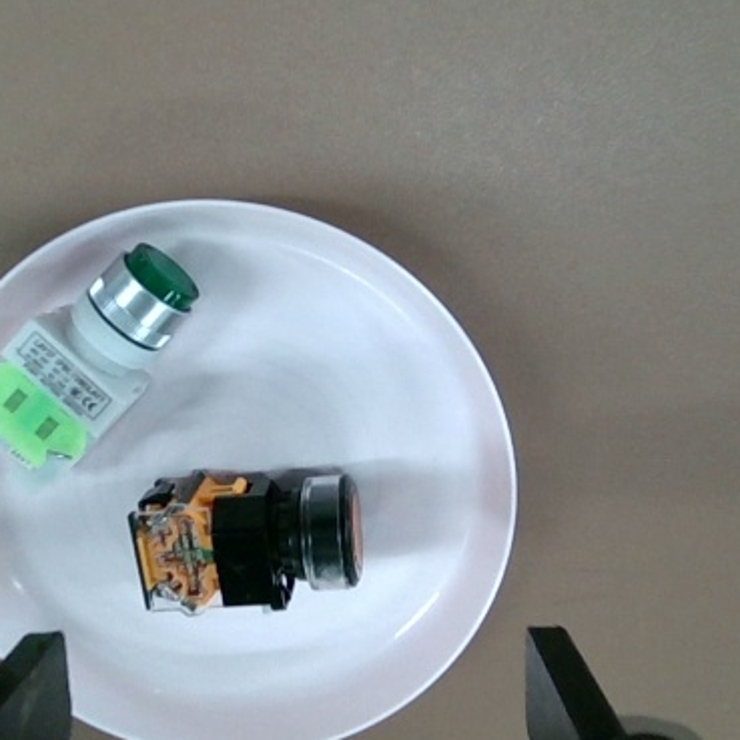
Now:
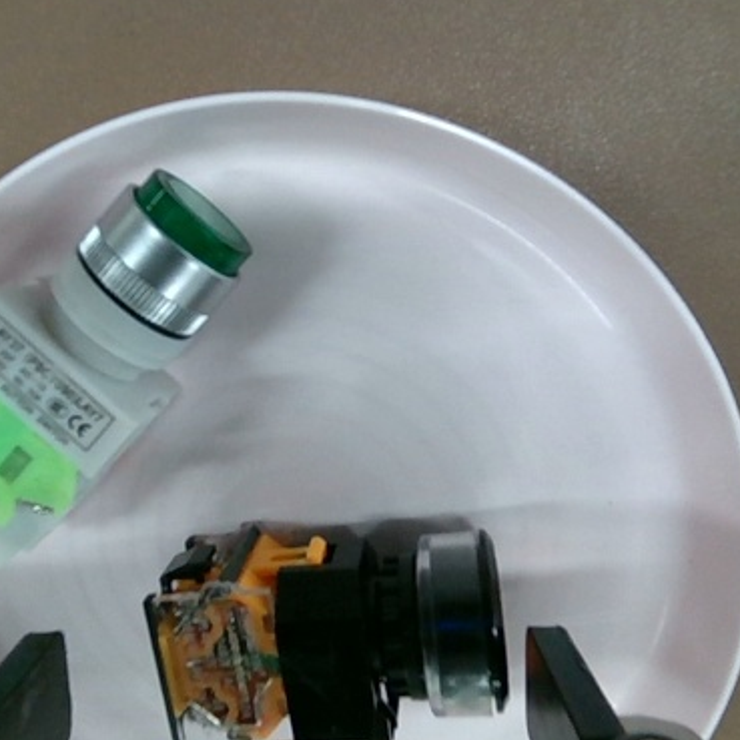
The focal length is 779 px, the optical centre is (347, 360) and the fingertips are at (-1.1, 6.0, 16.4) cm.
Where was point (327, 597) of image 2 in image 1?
[244, 514]
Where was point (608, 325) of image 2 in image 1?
[428, 346]
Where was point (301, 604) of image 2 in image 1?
[228, 518]
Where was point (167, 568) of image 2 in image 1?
[143, 497]
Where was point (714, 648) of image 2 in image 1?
[493, 555]
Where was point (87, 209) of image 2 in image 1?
[94, 262]
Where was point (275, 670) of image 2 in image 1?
[211, 559]
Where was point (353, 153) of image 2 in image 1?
[267, 232]
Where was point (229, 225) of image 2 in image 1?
[185, 278]
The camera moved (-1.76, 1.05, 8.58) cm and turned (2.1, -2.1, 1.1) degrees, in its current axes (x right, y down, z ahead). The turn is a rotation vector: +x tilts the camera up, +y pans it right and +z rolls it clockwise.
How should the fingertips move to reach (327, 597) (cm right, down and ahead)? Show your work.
In image 1: (244, 514)
Lens distortion: small
Corrected for the turn = (244, 514) rotated by (-2.1, 2.1, -1.1) degrees = (275, 545)
Disparity in x = 275 - 327 = -52 px
Pixels from centre = 275 - 347 = -72 px
Depth = (focal length * move right - pixels from centre * move ahead) / disparity = (779 * (-1.76) - (-72) * 8.58) / (-52) = (-1371.04 - (-617.76)) / (-52) = -753.28 / (-52) = 14.5 cm
Right of the camera = (x - centre x) * depth / focal length = (327 - 347) * 14.5 / 779 = -0.4 cm
Down from the camera = (y - centre y) * depth / focal length = (597 - 360) * 14.5 / 779 = 4.4 cm
From the fingertips = (right, down, depth) - fingertips = (-0.4, 4.4, 14.5) - (-1.1, 6.0, 16.4) = (0.7, -1.6, -1.9) cm
Between the fingers? maybe
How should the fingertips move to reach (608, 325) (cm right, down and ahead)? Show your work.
In image 1: (428, 346)
Lens distortion: small
Corrected for the turn = (428, 346) rotated by (-2.1, 2.1, -1.1) degrees = (457, 373)
Disparity in x = 457 - 608 = -151 px
Pixels from centre = 457 - 347 = 110 px
Depth = (focal length * move right - pixels from centre * move ahead) / disparity = (779 * (-1.76) - 110 * 8.58) / (-151) = (-1371.04 - 943.8) / (-151) = -2314.84 / (-151) = 15.3 cm
Right of the camera = (x - centre x) * depth / focal length = (608 - 347) * 15.3 / 779 = 5.1 cm
Down from the camera = (y - centre y) * depth / focal length = (325 - 360) * 15.3 / 779 = -0.7 cm
From the fingertips = (right, down, depth) - fingertips = (5.1, -0.7, 15.3) - (-1.1, 6.0, 16.4) = (6.2, -6.7, -1.1) cm
Between the fingers? no
